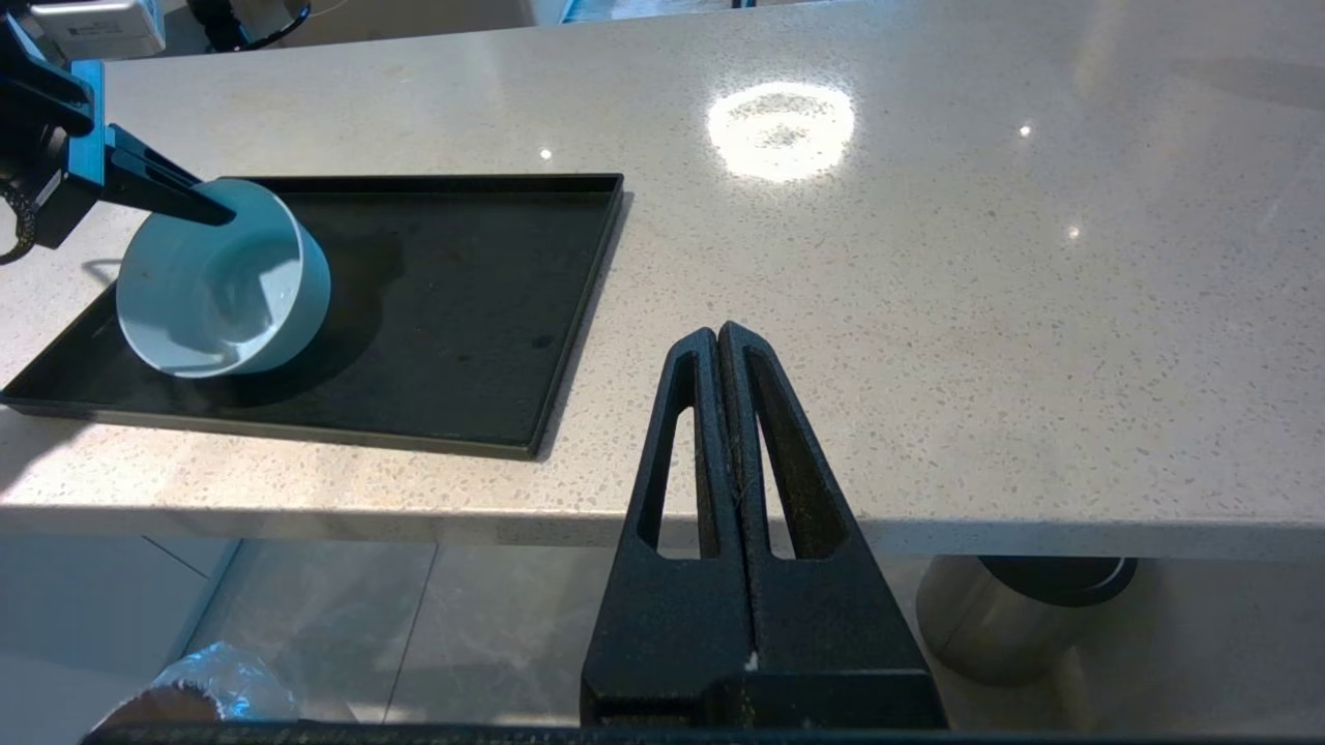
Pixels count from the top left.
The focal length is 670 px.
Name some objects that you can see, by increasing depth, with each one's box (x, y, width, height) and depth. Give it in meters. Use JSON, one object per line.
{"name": "black rectangular tray", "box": [0, 174, 622, 285], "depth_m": 0.430}
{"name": "clear plastic bag", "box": [151, 642, 148, 79], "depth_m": 0.845}
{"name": "metal trash can", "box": [916, 556, 221, 130], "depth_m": 0.857}

